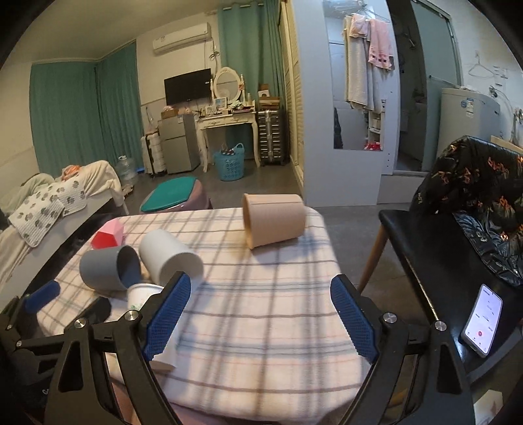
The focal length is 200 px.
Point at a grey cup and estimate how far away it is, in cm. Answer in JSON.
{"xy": [108, 269], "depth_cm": 22.0}
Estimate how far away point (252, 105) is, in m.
2.234
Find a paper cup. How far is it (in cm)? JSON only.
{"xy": [273, 219], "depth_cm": 29.1}
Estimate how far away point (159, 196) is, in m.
0.698
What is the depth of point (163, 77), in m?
2.190
